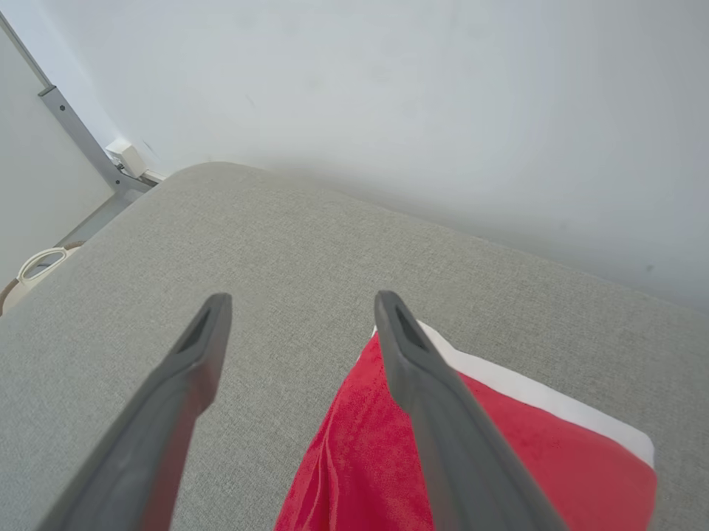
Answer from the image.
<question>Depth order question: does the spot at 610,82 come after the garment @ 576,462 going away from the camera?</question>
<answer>Yes</answer>
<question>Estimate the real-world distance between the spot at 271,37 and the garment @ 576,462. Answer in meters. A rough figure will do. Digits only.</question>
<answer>0.51</answer>
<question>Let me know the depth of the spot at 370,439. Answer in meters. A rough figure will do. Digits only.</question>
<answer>0.17</answer>
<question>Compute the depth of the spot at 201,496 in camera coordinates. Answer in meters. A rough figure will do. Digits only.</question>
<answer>0.20</answer>
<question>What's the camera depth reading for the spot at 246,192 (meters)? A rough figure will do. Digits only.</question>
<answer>0.42</answer>
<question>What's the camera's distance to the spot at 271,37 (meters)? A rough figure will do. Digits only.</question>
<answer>0.45</answer>
